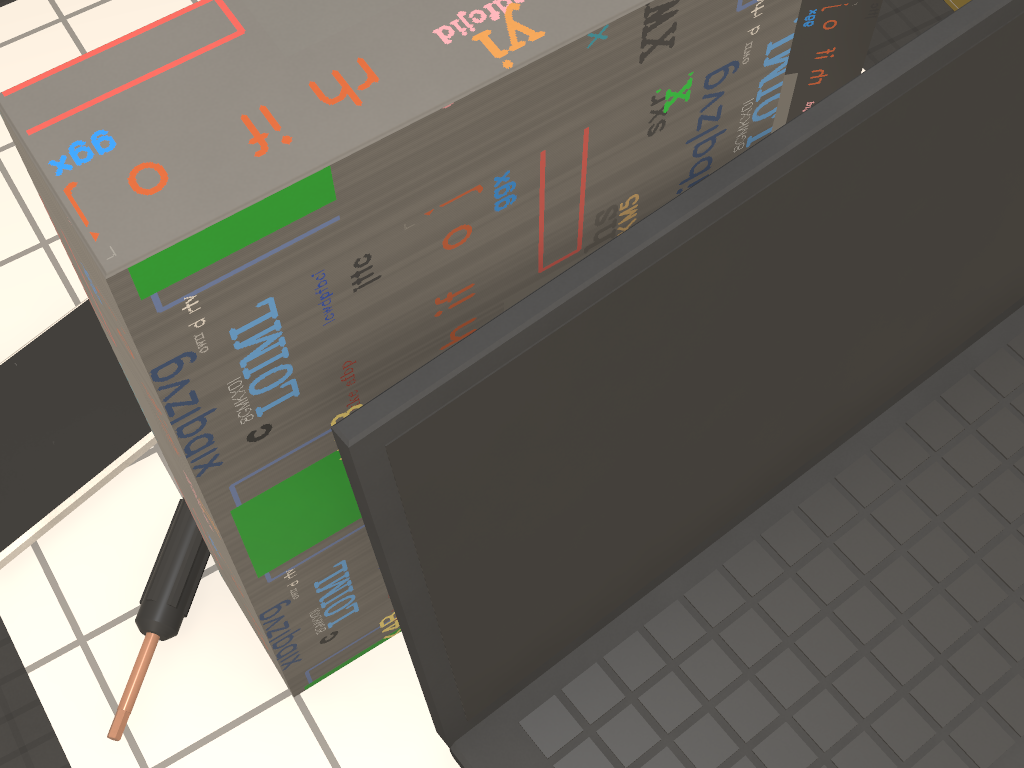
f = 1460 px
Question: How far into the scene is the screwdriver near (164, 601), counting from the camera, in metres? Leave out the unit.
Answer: 0.524

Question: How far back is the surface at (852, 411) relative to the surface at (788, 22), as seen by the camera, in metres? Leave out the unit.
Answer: 0.181

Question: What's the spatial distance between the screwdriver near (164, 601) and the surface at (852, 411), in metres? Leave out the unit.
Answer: 0.261

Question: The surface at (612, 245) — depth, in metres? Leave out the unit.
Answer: 0.379

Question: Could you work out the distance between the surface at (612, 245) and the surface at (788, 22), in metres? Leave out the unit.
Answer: 0.071

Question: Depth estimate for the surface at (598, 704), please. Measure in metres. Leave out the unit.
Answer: 0.508

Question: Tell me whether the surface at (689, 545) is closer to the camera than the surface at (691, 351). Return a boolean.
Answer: false

